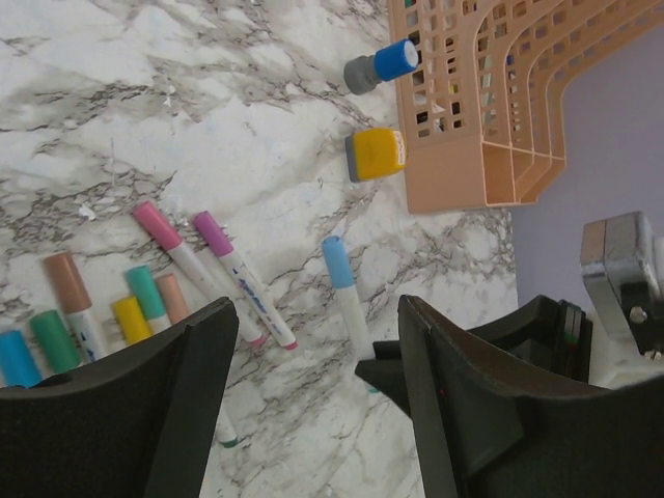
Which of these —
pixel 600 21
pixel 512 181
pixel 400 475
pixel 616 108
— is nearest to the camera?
pixel 400 475

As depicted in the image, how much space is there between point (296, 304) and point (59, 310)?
16.3 cm

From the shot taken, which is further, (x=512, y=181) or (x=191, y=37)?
(x=512, y=181)

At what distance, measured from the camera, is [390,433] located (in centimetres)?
41.3

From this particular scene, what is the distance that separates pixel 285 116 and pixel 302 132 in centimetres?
2.0

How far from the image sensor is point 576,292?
2.162 feet

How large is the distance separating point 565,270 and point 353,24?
1.698 ft

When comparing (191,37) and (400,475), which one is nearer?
(191,37)

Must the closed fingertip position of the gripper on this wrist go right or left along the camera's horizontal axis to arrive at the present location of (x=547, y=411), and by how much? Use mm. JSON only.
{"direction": "right", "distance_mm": 33}

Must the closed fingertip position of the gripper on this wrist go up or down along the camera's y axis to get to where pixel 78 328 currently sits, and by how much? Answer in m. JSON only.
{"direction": "down", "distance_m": 0.019}

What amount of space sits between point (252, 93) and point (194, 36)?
0.053 meters

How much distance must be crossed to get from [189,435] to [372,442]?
32.9 cm

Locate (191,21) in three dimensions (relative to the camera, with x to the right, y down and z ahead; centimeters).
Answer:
(-9.6, -15.5, 26.7)

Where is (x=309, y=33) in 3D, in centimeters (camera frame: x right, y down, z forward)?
(-2.3, -19.1, 35.0)

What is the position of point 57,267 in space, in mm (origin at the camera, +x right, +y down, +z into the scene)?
(-140, 6, 203)

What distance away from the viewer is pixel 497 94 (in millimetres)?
450

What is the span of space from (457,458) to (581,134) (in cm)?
69.1

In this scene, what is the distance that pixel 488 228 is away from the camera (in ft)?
2.018

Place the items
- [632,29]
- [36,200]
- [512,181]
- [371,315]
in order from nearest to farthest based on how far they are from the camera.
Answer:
[36,200]
[371,315]
[512,181]
[632,29]

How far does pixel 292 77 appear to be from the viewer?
1.089 ft

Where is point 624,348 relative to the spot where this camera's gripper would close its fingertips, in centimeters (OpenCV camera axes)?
(12.6, 2.0, 1.7)

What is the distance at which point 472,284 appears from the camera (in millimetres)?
567

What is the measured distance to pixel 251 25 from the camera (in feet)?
0.996

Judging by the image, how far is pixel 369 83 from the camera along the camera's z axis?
1.236ft

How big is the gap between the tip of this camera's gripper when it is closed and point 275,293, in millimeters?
167

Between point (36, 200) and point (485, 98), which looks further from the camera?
point (485, 98)

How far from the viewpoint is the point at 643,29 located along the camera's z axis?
0.537 metres
